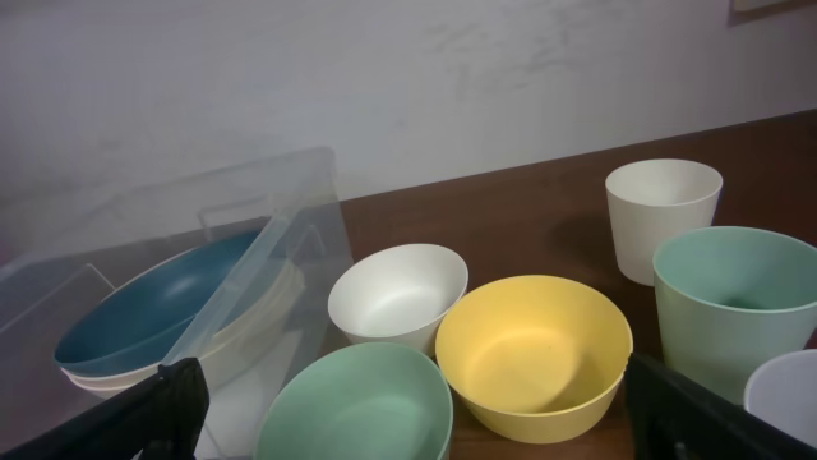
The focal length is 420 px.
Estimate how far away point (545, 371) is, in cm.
29.1
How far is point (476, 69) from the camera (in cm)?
54.1
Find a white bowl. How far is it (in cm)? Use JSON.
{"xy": [392, 298], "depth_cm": 40.1}
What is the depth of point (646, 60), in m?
0.516
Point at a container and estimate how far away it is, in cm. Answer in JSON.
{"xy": [69, 261], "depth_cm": 41.0}
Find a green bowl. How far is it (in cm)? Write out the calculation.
Pixel: (361, 409)
Edge pixels: (273, 401), (451, 401)
Apparent size = 451 - 273 = 178 px
Actual size ≈ 11.4 cm
Distance = focal length · actual size / apparent size = 420 · 11.4 / 178 = 26.9 cm
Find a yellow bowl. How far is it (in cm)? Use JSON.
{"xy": [534, 336], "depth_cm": 31.7}
